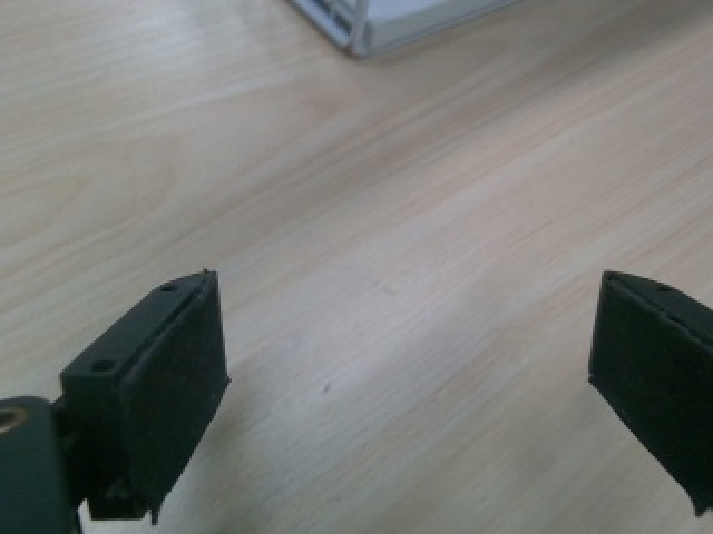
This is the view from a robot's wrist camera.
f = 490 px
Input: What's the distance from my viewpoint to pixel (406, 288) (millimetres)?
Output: approx. 135 millimetres
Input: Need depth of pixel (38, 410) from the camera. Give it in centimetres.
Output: approx. 6.2 centimetres
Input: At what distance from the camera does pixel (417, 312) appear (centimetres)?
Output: approx. 13.2 centimetres
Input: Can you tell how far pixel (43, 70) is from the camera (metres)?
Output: approx. 0.163 metres
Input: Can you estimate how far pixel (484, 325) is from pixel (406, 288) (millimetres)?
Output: approx. 24 millimetres
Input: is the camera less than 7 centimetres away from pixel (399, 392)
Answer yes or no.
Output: no
